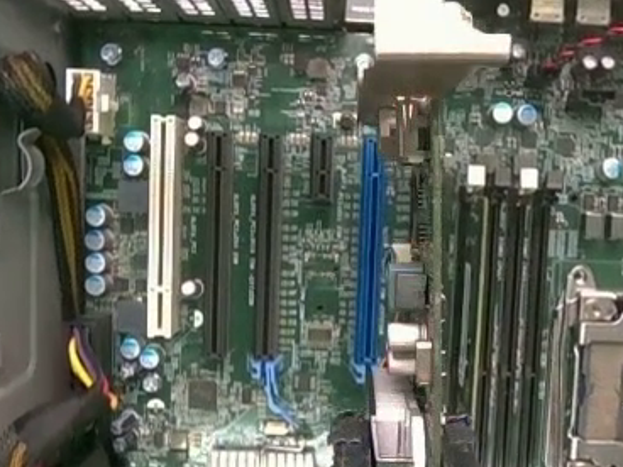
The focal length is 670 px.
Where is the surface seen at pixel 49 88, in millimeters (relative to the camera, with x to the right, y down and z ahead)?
(-78, -43, 206)

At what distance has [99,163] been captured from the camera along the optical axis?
0.895 ft

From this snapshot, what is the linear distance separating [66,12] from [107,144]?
0.051m

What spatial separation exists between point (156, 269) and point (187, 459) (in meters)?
0.081

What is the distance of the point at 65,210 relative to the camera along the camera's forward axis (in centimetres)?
25.9

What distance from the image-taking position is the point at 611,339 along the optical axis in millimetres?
263

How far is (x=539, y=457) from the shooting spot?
0.888 ft

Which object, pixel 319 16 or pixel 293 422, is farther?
pixel 293 422

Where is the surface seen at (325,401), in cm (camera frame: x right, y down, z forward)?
(0.6, 7.0, 27.4)

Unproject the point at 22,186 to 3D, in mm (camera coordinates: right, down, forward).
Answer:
(-95, -15, 227)

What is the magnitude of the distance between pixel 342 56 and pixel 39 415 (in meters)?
0.170

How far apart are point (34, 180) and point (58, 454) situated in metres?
0.091

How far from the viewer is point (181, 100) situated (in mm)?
270

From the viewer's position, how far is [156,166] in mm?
258

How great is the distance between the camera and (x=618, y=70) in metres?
0.262

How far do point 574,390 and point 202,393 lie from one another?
6.05 inches

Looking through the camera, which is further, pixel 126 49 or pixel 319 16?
pixel 126 49

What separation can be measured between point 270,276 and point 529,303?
0.106m

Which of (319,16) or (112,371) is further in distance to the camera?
(112,371)

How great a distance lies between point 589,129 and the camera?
0.264 meters

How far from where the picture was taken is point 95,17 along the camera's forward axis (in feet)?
0.879
